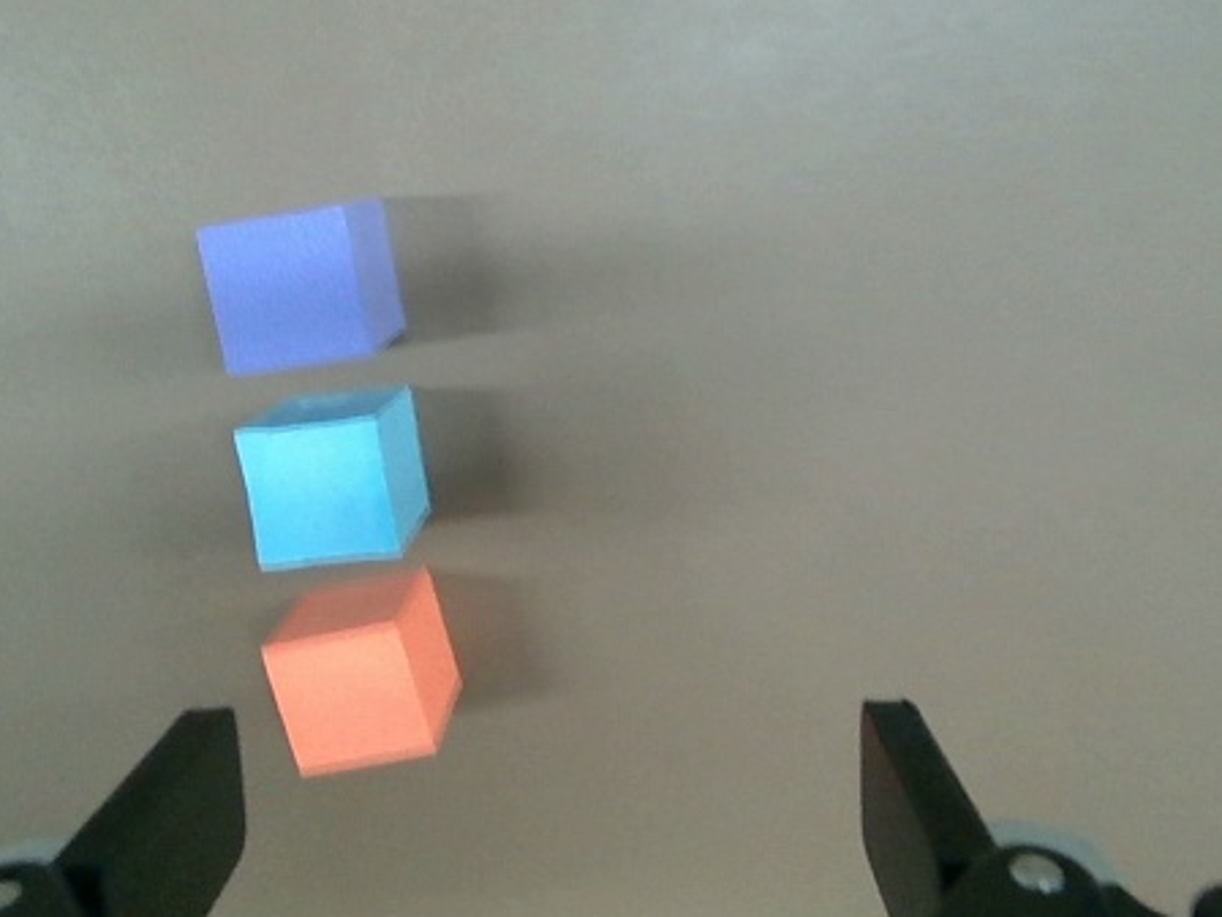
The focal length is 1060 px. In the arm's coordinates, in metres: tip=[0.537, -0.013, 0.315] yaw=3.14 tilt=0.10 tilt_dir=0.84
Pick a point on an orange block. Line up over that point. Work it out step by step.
Orange block: pixel (357, 662)
Where the gripper would land: (635, 340)
Gap right in the picture ≈ -0.118 m
Gap up in the picture ≈ -0.129 m
Picture right, in the arm's axes = (cos(yaw), sin(yaw)) = (cos(3.14), sin(3.14)) = (-1.000, 0.002)
Picture up, in the arm's axes = (-sin(yaw), cos(yaw)) = (-0.002, -1.000)
Move = gap right × picture right + gap up × picture up = -0.118 × (-1.000, 0.002) + (-0.129) × (-0.002, -1.000) = (0.118, 0.129) m
Target = tip + move = (0.537, -0.013) + (0.118, 0.129) = (0.655, 0.116) m
Length of the move = √(0.118² + 0.129²) = 0.175 m
Lined up already (within 0.02 m)? 0.175 ≥ 0.02, so no
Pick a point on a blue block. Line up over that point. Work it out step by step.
Blue block: pixel (303, 281)
Where the gripper would land: (635, 340)
Gap right in the picture ≈ -0.127 m
Gap up in the picture ≈ 0.036 m
Picture right, in the arm's axes = (cos(yaw), sin(yaw)) = (cos(3.14), sin(3.14)) = (-1.000, 0.002)
Picture up, in the arm's axes = (-sin(yaw), cos(yaw)) = (-0.002, -1.000)
Move = gap right × picture right + gap up × picture up = -0.127 × (-1.000, 0.002) + 0.036 × (-0.002, -1.000) = (0.127, -0.036) m
Target = tip + move = (0.537, -0.013) + (0.127, -0.036) = (0.664, -0.049) m
Length of the move = √(0.127² + (-0.036)²) = 0.132 m
Lined up already (within 0.02 m)? 0.132 ≥ 0.02, so no
